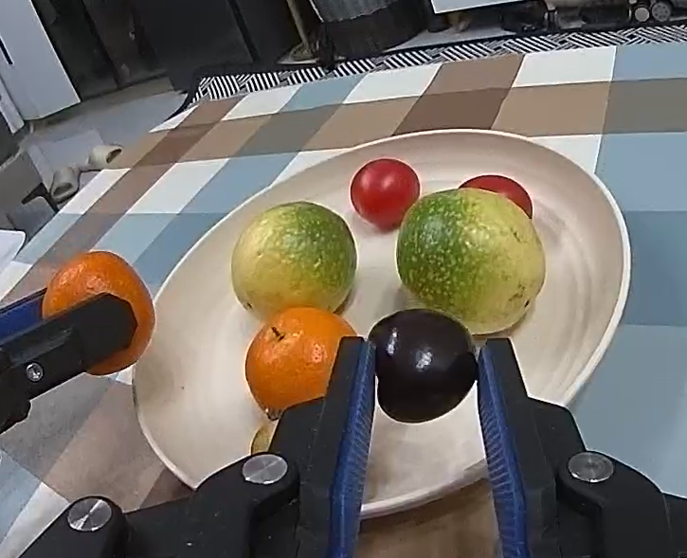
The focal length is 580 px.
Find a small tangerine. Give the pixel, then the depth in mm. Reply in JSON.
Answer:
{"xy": [295, 355], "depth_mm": 189}

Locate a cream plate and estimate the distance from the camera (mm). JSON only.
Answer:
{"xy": [596, 263], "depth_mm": 200}

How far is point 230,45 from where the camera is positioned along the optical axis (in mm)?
2127

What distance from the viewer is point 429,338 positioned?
5.05 inches

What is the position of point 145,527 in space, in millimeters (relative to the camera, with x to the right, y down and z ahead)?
(-31, 38, 79)

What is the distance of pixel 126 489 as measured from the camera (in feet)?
0.722

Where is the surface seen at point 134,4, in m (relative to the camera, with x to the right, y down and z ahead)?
(-0.937, -1.137, 2.181)

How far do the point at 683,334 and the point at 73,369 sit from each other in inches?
7.78

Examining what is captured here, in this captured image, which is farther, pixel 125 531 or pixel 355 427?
pixel 355 427

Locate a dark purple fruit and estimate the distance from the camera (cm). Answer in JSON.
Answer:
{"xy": [423, 365], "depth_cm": 12.6}

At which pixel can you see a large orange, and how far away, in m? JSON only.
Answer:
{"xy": [97, 276], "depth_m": 0.179}

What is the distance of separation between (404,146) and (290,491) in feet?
0.769

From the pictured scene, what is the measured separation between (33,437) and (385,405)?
8.86 inches

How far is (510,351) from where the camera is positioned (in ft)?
0.375

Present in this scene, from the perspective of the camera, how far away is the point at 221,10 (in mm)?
2023

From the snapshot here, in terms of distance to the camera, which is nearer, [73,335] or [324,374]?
[73,335]

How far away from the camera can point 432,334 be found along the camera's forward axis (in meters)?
0.129

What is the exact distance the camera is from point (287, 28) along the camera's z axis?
2.167 meters

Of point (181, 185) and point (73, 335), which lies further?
point (181, 185)

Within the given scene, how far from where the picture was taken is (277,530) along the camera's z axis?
7.9cm

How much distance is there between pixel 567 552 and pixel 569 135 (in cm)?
26.6
